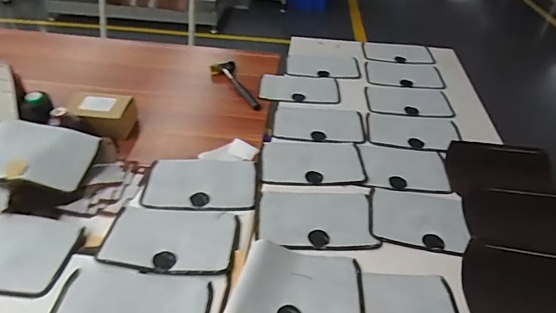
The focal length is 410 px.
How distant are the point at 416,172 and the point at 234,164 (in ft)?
1.24

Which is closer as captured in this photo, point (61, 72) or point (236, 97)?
point (236, 97)

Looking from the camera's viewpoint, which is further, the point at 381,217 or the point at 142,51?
the point at 142,51

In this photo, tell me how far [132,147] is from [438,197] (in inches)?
25.47

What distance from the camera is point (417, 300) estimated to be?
0.63 m

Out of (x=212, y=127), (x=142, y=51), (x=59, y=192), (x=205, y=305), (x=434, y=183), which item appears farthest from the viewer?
(x=142, y=51)

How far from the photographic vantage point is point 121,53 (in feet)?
3.89

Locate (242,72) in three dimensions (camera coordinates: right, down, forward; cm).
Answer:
(-9.9, -23.5, 115.3)

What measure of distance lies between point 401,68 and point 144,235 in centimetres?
84.4

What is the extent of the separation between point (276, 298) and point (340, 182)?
0.29 m

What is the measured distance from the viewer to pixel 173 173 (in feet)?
2.66

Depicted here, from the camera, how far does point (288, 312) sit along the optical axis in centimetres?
60.4

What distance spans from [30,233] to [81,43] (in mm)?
723

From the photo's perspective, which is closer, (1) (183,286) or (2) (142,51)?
(1) (183,286)

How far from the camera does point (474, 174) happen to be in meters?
0.86

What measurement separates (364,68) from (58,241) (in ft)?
2.99

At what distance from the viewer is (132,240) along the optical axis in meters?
0.68

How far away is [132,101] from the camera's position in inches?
36.68

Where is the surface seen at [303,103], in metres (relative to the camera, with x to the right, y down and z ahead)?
(0.065, -0.136, 1.051)

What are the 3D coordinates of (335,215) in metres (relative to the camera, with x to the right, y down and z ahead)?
(0.106, 0.109, 0.757)

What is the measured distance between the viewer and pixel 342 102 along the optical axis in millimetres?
1046

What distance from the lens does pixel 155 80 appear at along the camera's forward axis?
1117 mm

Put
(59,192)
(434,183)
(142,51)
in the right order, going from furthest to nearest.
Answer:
(142,51), (434,183), (59,192)
